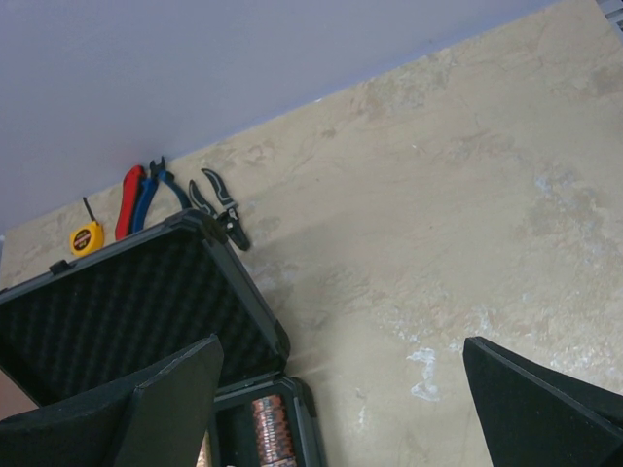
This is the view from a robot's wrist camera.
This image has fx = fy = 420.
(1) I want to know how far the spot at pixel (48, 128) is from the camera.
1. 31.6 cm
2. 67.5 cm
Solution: 2
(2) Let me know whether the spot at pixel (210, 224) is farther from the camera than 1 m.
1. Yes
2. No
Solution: 2
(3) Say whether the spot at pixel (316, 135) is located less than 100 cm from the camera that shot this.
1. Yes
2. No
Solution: 1
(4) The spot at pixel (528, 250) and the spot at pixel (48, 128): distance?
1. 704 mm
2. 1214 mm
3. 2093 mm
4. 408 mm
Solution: 1
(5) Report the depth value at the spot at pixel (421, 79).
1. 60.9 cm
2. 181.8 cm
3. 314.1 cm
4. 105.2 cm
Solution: 1
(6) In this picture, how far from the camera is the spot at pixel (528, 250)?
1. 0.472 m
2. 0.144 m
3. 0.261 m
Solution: 1
